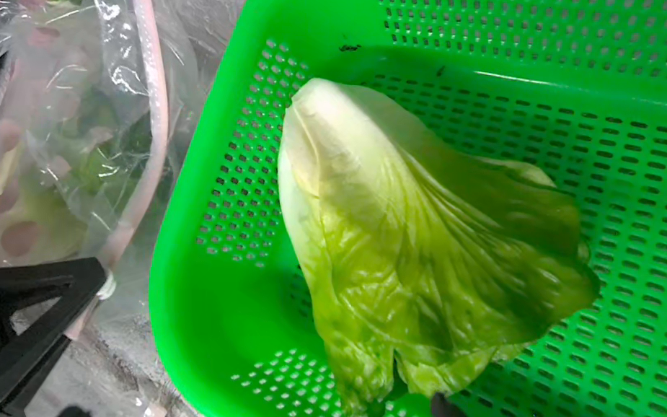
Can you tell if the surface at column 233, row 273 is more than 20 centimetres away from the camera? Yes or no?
Yes.
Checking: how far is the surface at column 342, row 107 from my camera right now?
About 27.3 centimetres.
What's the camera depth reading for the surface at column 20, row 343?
Looks like 23.3 centimetres.
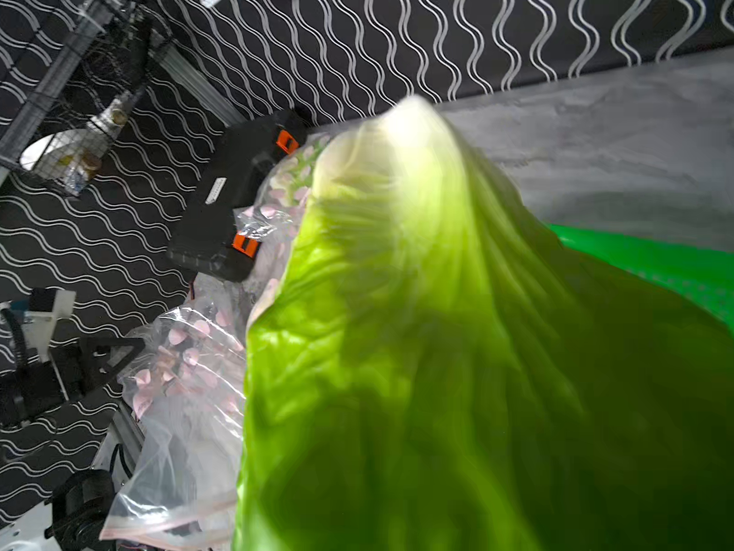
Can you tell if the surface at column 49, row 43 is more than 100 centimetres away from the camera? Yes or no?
No.
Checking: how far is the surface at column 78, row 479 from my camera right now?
About 42.3 centimetres.
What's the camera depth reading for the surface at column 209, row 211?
Looks like 63.8 centimetres.
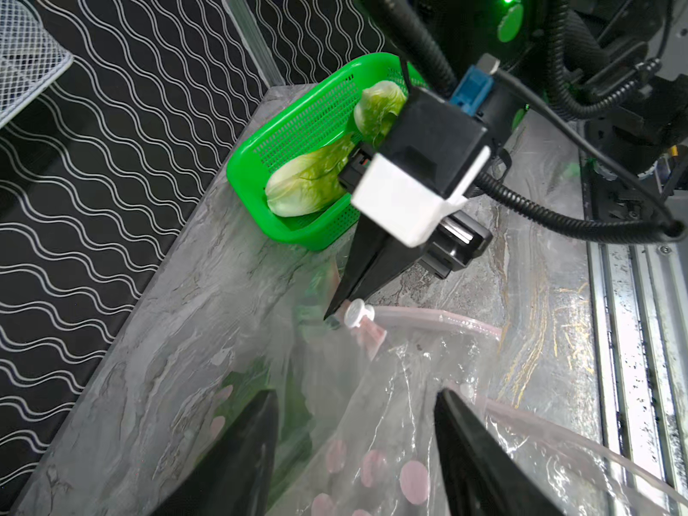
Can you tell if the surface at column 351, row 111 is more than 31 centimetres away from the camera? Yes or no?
Yes.
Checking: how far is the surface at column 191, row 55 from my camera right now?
About 63.1 centimetres.
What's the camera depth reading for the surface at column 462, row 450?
Looks like 7.4 centimetres.
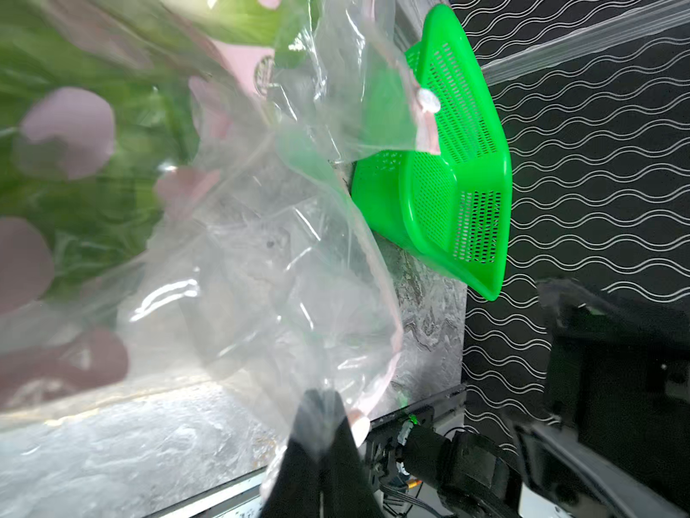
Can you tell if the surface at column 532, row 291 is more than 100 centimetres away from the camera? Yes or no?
No.
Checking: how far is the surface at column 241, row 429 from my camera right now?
About 25.3 centimetres.
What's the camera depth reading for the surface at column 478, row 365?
Looks like 70.4 centimetres.
